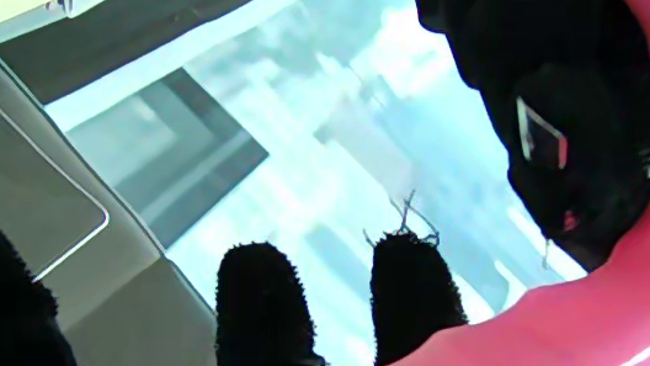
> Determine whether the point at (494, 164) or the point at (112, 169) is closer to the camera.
The point at (112, 169).
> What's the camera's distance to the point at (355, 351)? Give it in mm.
Around 611 mm.
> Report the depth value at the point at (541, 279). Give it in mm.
Around 893 mm.
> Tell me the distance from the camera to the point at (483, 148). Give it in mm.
Around 997 mm.
